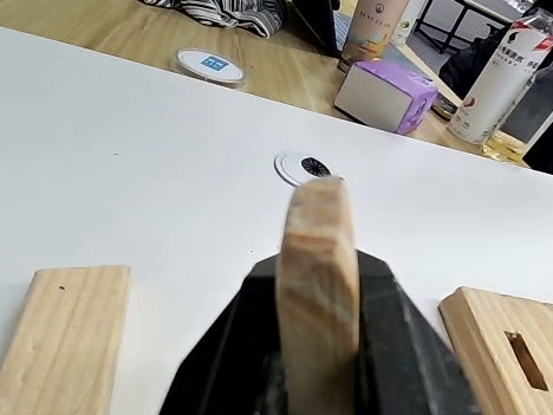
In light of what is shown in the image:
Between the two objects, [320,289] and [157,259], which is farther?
[157,259]

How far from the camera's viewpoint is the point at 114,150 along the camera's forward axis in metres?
0.271

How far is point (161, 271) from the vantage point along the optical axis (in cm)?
20.6

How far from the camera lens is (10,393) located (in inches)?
5.46

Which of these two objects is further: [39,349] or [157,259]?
[157,259]

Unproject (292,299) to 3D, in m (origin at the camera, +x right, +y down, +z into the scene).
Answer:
(0.003, 0.015, 0.057)

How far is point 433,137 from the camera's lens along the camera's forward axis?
0.552 metres

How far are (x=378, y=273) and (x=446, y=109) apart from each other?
0.686 m

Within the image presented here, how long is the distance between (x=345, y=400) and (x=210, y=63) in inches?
17.90

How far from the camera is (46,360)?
0.151m

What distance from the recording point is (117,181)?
0.819 ft

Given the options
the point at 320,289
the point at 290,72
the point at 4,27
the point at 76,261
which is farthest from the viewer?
the point at 290,72

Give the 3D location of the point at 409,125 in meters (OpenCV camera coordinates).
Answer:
(0.190, -0.116, 0.501)

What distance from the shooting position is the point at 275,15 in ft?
2.235

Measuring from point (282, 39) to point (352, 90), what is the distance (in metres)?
0.230

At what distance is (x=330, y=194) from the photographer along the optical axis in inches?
2.75

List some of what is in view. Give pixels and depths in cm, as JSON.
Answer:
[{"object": "thin wooden crossbar", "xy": [319, 235], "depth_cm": 5.7}]

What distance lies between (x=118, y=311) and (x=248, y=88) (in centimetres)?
35.0
